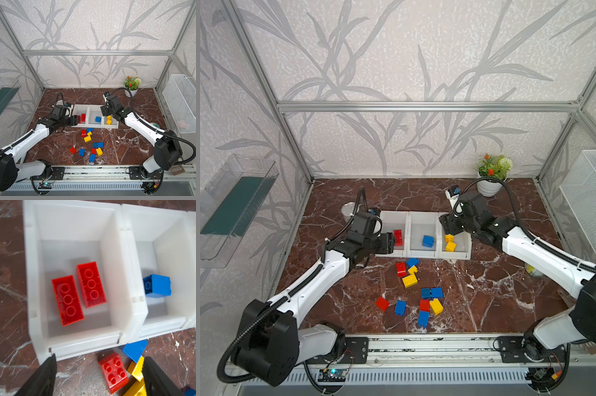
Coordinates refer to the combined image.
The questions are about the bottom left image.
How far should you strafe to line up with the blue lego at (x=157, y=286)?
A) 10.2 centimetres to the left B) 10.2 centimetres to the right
B)
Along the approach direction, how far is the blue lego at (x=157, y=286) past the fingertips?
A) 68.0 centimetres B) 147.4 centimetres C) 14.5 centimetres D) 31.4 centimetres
C)
